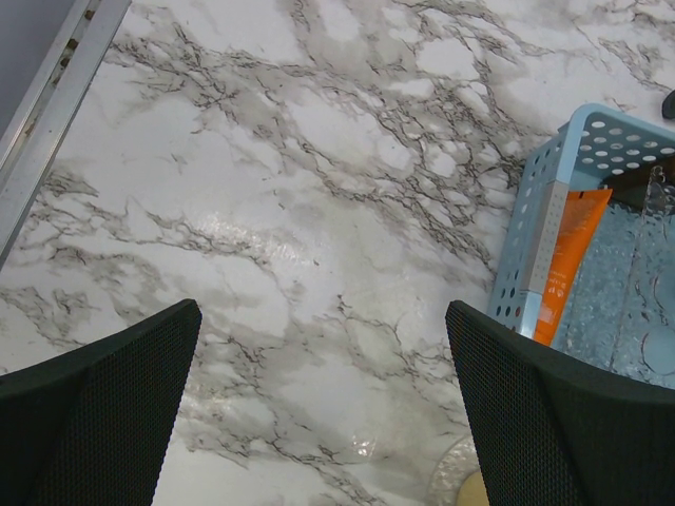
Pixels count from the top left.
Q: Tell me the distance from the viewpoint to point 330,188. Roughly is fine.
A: 14 inches
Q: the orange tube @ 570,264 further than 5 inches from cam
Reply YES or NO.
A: YES
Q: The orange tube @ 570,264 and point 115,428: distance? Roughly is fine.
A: 12 inches
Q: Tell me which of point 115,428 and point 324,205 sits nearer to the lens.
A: Point 115,428
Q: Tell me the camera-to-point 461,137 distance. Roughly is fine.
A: 14 inches
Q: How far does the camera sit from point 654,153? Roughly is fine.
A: 12 inches
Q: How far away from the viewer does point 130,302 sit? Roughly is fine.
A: 12 inches
